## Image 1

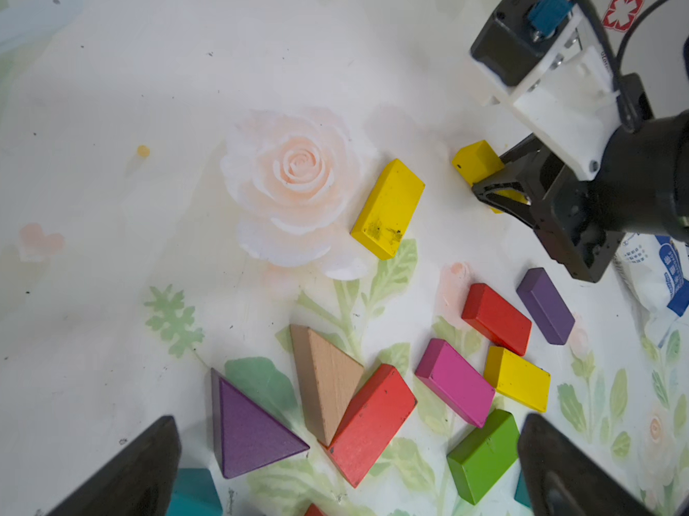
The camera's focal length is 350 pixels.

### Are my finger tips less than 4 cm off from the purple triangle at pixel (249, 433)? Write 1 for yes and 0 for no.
0

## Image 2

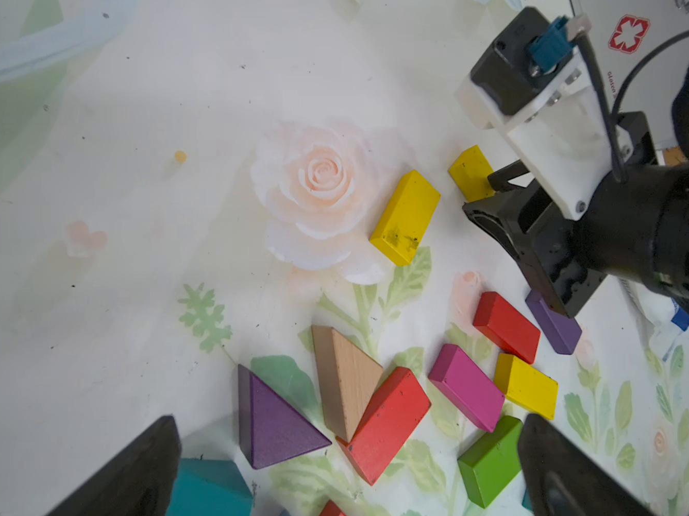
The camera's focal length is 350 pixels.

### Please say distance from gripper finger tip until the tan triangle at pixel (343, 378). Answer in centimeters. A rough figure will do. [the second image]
About 10 cm straight-line.

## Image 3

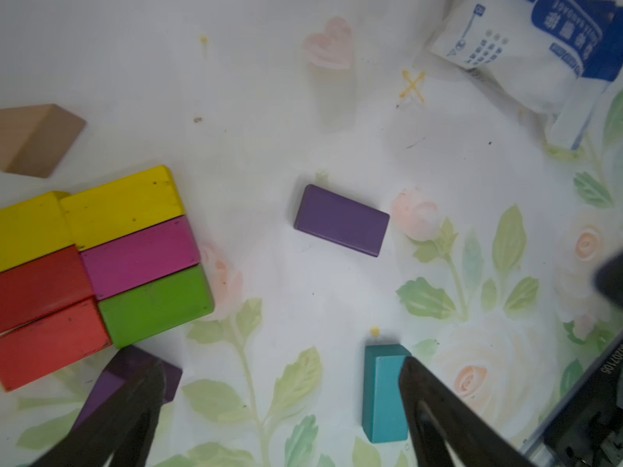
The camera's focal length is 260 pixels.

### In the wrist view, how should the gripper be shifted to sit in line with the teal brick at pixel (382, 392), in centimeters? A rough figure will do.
7 cm right and 10 cm down should do it.

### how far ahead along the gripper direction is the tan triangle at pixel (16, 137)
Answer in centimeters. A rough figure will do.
8 cm ahead.

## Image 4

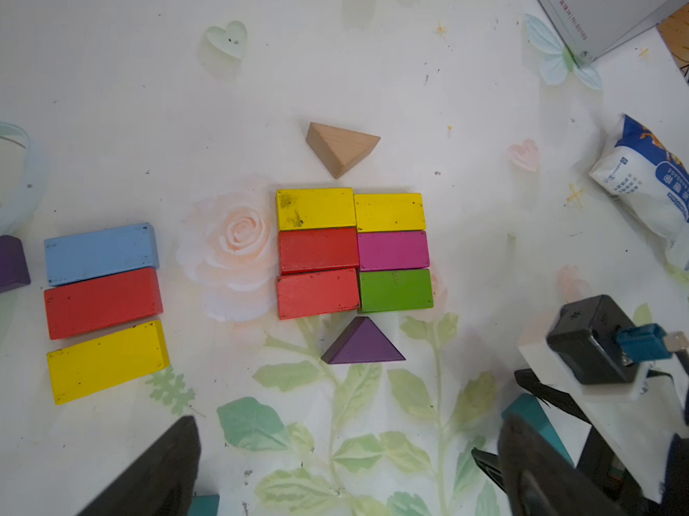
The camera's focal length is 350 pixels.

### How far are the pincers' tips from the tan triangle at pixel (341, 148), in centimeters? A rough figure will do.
21 cm.

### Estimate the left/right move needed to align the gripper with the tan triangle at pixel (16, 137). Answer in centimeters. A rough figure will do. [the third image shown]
14 cm left.

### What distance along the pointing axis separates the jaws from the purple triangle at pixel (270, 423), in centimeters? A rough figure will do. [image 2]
The purple triangle at pixel (270, 423) is 5 cm ahead.

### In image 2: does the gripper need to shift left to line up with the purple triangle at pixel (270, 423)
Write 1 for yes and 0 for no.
1

